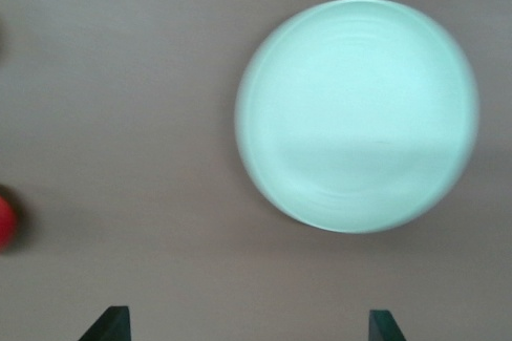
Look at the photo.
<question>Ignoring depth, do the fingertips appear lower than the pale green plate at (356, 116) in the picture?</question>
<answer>Yes</answer>
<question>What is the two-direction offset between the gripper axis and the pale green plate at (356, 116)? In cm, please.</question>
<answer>9.0 cm to the right / 8.3 cm up</answer>
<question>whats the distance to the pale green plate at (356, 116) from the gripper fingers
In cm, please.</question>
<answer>About 28.4 cm</answer>
